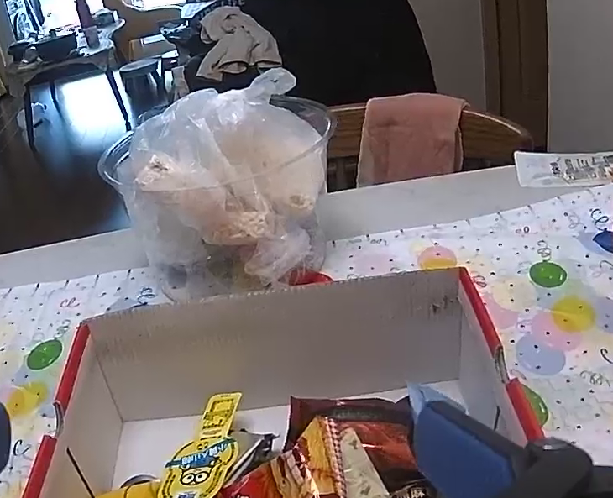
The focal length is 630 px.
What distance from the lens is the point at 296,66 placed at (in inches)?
78.87

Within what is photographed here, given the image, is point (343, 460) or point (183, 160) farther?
point (183, 160)

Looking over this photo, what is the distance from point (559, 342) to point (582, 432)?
106 millimetres

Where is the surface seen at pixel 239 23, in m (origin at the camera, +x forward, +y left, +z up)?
(2.017, 0.211, 0.764)

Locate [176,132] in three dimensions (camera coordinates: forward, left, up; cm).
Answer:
(54.6, 11.5, 10.5)

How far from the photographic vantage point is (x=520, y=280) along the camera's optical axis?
58.7 centimetres

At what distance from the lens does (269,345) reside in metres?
0.46

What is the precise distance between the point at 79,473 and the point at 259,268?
27.5 cm

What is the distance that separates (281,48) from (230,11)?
26.4 cm

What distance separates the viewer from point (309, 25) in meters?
1.98

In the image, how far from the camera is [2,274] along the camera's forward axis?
72.4 cm

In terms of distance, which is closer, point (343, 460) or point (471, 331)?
point (343, 460)

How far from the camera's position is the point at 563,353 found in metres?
0.49

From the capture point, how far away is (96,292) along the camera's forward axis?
2.170ft

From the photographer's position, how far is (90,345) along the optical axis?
431 millimetres

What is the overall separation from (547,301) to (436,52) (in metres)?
1.85

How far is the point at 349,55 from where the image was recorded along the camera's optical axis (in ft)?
6.58

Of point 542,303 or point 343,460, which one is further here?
point 542,303

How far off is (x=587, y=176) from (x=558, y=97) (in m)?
0.57

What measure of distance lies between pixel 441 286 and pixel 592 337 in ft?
0.58

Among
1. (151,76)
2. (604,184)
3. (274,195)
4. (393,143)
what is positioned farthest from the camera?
(151,76)

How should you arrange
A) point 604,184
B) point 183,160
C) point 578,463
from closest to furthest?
point 578,463 → point 183,160 → point 604,184

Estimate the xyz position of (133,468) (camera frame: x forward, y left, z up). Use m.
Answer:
(0.443, 0.128, -0.167)
